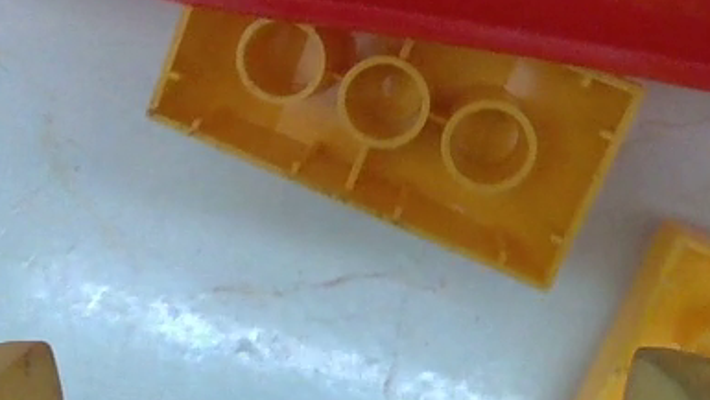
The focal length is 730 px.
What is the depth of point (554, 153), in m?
0.101
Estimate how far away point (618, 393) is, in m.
0.113
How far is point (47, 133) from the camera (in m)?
0.137
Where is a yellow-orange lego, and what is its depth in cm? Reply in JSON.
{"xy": [478, 150], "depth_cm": 10.5}
